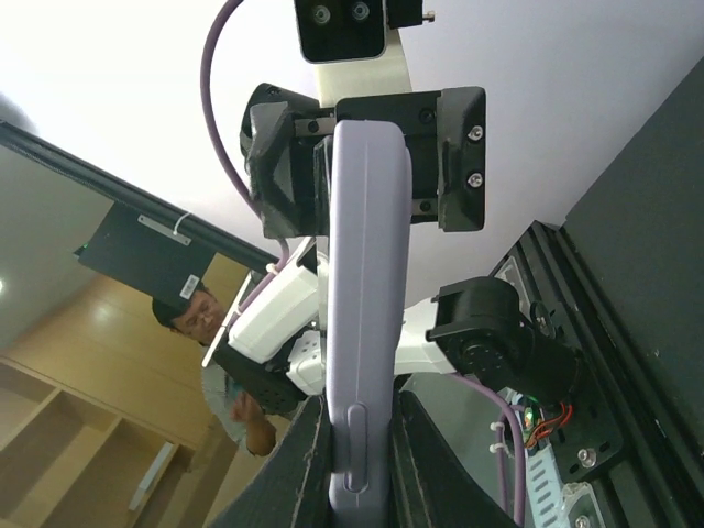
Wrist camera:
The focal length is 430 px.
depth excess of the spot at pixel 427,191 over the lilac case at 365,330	16 centimetres
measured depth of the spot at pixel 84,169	74 centimetres
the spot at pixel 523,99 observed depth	60 centimetres
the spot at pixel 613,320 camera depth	42 centimetres
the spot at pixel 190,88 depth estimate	64 centimetres
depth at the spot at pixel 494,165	65 centimetres
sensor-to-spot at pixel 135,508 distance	299 centimetres
